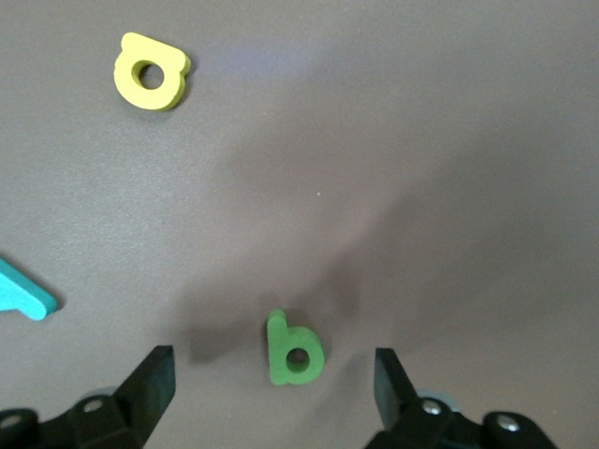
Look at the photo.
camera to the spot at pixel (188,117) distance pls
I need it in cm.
14.4 centimeters
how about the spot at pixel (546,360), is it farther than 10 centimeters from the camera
yes
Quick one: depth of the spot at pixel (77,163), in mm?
145 millimeters
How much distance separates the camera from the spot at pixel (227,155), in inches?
5.8 inches
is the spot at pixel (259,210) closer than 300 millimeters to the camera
yes
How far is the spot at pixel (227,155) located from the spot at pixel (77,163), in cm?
6.1 centimeters
